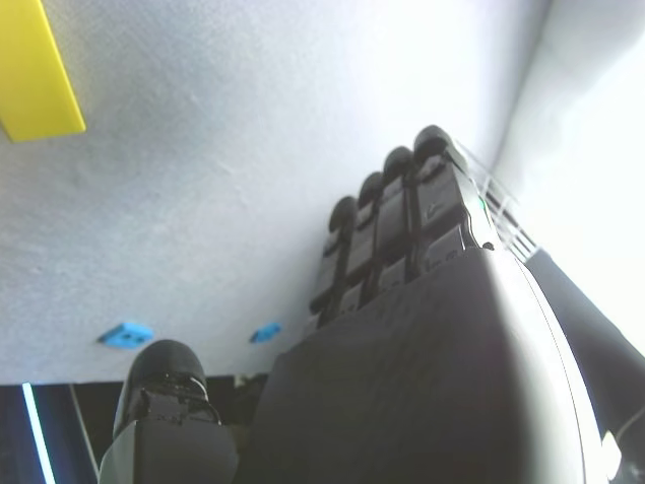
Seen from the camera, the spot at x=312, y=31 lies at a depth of 8.1 in.
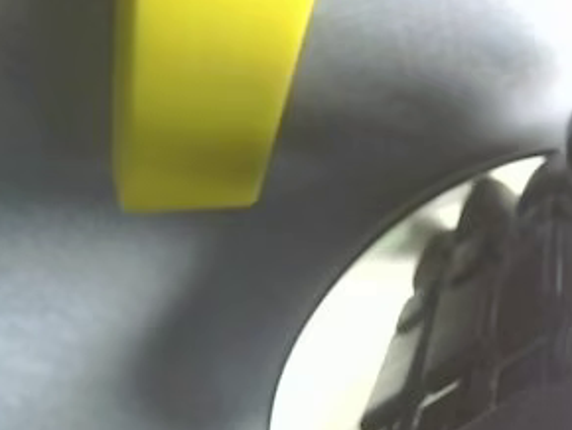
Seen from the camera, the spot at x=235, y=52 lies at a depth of 4.6 in.
